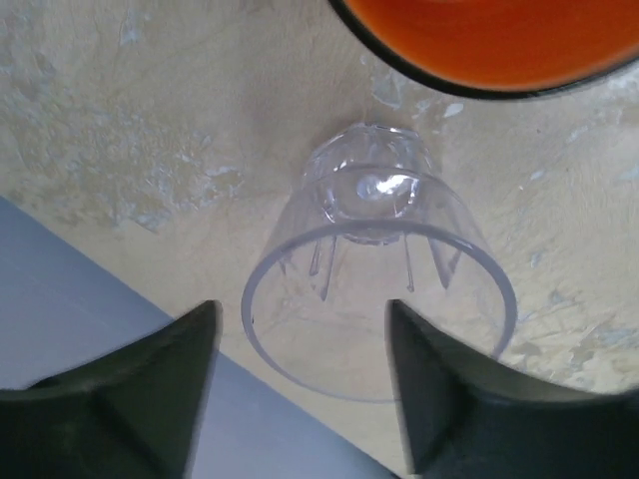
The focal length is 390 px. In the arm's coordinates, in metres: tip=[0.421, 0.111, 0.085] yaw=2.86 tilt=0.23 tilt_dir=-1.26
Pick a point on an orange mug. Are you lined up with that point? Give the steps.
Orange mug: at (475, 49)
Going straight down, the gripper lands at: (325, 212)
Error right in the image ≈ 0.042 m
Error up in the image ≈ 0.092 m
Image right, in the arm's axes = (cos(yaw), sin(yaw)) = (cos(2.86), sin(2.86)) = (-0.961, 0.278)
Image up, in the arm's axes = (-sin(yaw), cos(yaw)) = (-0.278, -0.961)
Move = error right * image right + error up * image up = 0.042 * (-0.961, 0.278) + 0.092 * (-0.278, -0.961) = (-0.066, -0.077) m
Target = tip + move = (0.421, 0.111) + (-0.066, -0.077) = (0.355, 0.034) m
Length of the move = sqrt((-0.066)^2 + (-0.077)^2) = 0.101 m
Lined up (within 0.02 m)? 0.101 >= 0.02, so no
